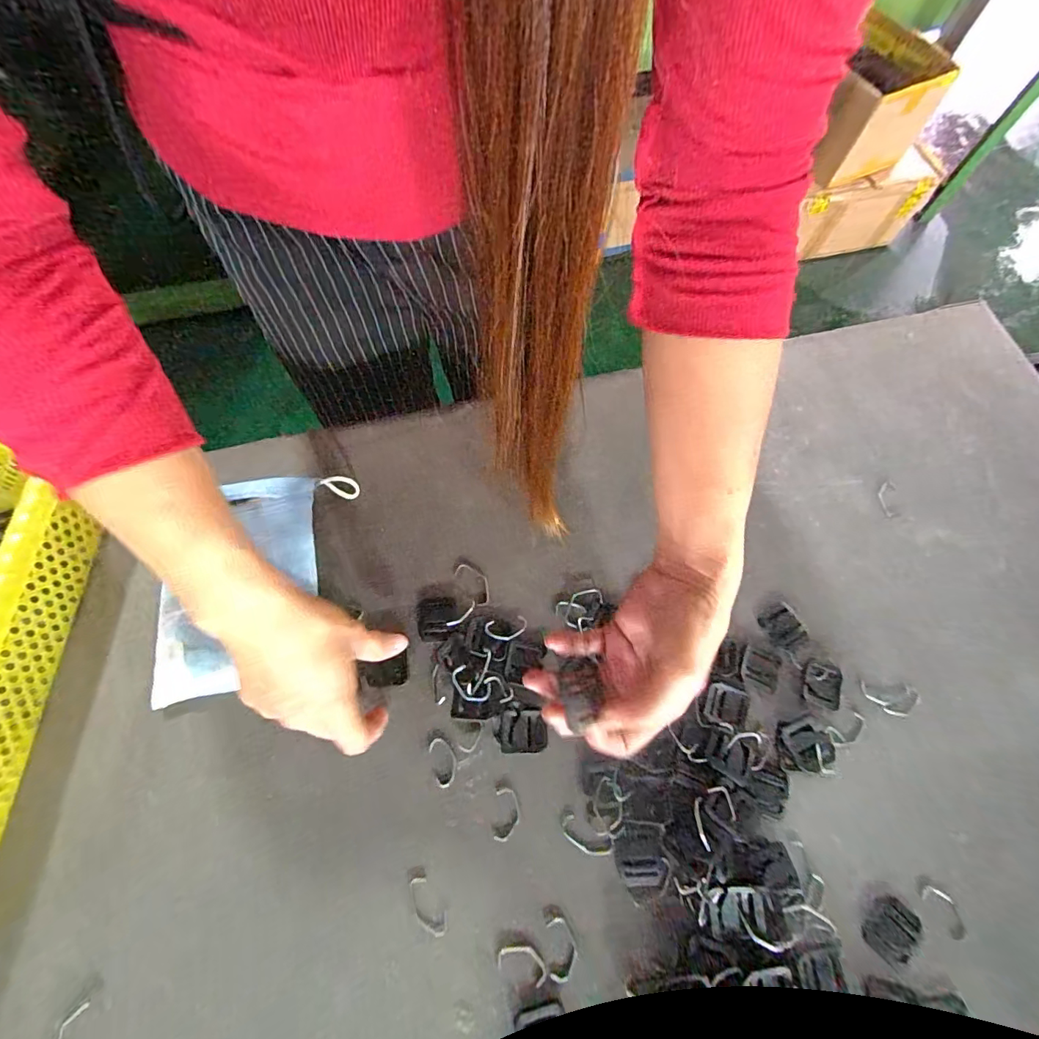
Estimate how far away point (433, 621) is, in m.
0.38
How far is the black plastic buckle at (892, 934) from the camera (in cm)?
32.2
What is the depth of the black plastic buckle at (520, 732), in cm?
35.4
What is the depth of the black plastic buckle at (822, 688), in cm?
37.5
